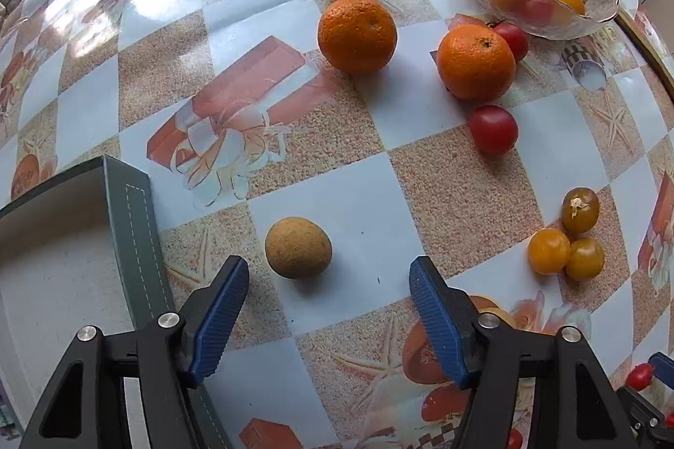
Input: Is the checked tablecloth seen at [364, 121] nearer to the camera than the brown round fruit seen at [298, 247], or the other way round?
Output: brown round fruit
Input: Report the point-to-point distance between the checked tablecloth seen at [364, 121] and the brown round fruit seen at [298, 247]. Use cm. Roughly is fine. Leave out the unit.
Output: 6
